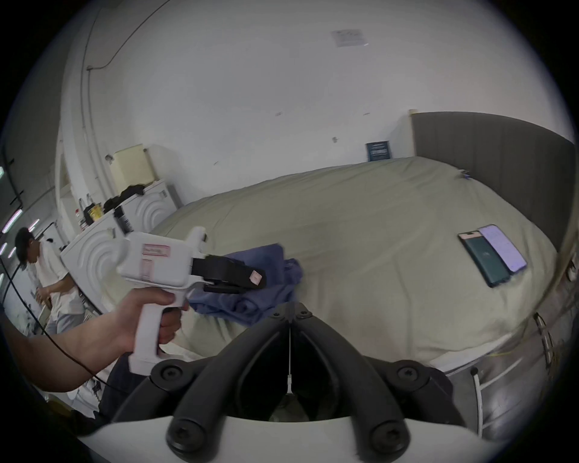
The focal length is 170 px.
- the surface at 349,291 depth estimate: 0.286 m
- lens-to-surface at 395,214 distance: 0.427 m
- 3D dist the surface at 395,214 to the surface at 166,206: 1.752 m
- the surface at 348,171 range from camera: 0.870 m
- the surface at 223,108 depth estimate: 1.048 m
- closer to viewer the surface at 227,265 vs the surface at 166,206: the surface at 227,265
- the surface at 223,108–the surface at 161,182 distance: 0.901 m
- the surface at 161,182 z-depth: 1.304 m
